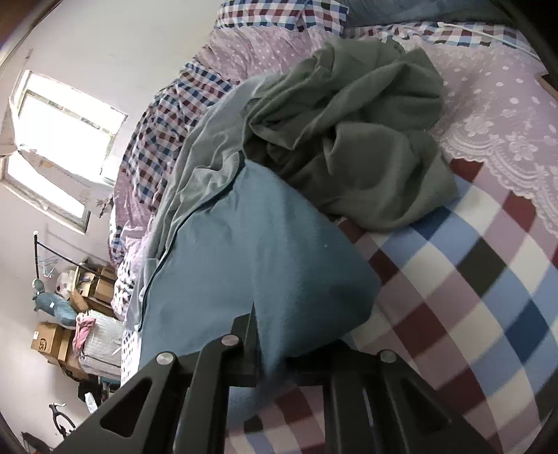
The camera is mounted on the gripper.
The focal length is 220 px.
Given the spot at (317, 193) and the spot at (330, 125), the farther one from the lens is the spot at (317, 193).
Ranking the spot at (141, 299) and the spot at (342, 279) by depth, the farther comes out as the spot at (141, 299).
The estimated distance from the spot at (132, 210) to the spot at (448, 297) is 0.95 m.
The real-world distance between the spot at (141, 299) and the spot at (345, 364) is approximately 0.60 m.
The spot at (132, 210) sits 0.73 m from the camera.
